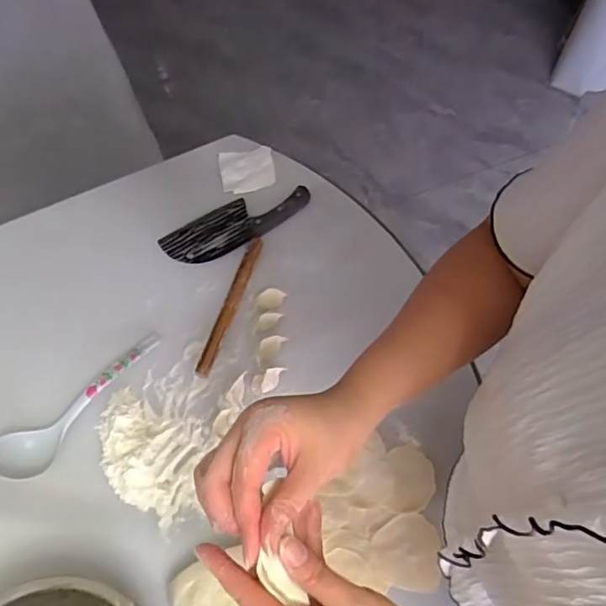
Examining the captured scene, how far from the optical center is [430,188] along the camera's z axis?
195.9cm

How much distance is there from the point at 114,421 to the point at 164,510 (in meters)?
0.139

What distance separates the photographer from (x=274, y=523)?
1.108 feet

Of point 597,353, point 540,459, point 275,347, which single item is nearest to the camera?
point 597,353

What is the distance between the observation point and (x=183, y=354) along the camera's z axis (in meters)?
0.815

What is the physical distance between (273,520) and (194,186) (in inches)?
28.97

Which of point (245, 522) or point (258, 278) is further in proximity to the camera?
point (258, 278)

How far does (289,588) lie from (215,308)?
0.551 metres

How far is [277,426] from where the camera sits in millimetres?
351

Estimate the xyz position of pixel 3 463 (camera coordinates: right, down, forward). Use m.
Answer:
(-0.387, 0.207, 0.715)

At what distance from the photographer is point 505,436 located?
1.142ft

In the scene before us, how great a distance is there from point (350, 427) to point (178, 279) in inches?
22.00

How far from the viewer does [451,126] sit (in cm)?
206.6

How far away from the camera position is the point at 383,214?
1.905m

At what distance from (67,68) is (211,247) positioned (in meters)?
0.818

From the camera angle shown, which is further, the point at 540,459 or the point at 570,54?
the point at 570,54

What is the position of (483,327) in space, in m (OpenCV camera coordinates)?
(0.143, 0.020, 0.438)

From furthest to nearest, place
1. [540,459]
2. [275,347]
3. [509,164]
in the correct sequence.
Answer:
[509,164], [275,347], [540,459]

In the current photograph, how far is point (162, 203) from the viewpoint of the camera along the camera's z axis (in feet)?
3.149

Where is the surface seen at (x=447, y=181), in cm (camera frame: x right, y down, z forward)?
(51.4, -43.3, 196.9)

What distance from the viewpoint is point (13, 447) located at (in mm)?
730

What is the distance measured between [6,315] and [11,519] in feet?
1.066

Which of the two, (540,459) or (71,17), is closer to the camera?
(540,459)
